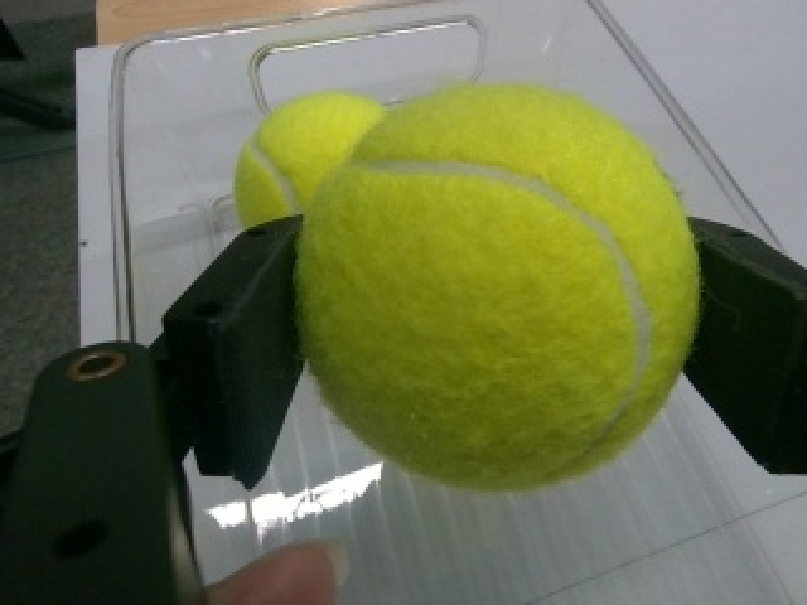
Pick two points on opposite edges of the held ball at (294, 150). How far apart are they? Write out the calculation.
True size ≈ 5.2 cm
Endpoints: (237, 216), (345, 93)
Size in pixels = sqrt((345 - 237)^2 + (216 - 93)^2) = 164 px
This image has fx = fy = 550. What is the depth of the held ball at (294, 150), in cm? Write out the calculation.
Depth = focal length * true size / size in pixels = 550 * 5.2 / 164 = 17.4 cm
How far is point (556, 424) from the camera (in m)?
0.083
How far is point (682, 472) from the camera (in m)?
0.183
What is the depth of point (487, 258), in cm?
7.7
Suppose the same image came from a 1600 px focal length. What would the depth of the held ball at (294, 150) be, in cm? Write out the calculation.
Depth = focal length * true size / size in pixels = 1600 * 5.2 / 164 = 50.7 cm
